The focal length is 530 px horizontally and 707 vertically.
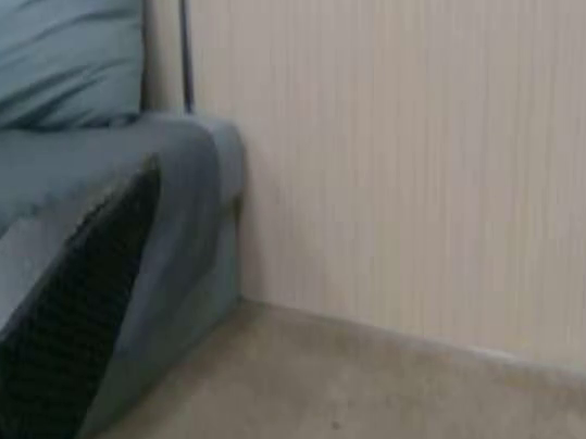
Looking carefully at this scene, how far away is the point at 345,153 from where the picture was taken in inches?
37.57

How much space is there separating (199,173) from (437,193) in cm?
40.5

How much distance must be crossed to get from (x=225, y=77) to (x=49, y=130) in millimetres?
315

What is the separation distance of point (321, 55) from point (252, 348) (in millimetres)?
421

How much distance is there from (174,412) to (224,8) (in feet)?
1.799

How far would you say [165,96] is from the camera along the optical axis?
1.117 m

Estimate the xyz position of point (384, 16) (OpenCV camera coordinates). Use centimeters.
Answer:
(15.2, -25.3, 85.5)

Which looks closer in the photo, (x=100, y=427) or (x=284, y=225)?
(x=100, y=427)

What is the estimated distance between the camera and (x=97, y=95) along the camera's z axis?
0.956 metres

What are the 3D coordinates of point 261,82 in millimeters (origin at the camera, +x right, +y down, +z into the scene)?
(-58, -197, 1010)

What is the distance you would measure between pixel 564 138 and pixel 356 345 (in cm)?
45.4

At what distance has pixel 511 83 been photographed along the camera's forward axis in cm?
77.6

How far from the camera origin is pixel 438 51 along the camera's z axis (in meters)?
0.822

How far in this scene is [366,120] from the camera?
917 millimetres

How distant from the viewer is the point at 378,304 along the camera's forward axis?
3.274ft

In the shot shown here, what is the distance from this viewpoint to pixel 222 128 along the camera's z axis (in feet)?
3.339

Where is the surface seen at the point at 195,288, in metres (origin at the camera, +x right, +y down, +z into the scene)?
(-0.171, 0.090, 0.979)

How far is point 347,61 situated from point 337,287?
329 millimetres

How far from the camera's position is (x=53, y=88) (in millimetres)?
936
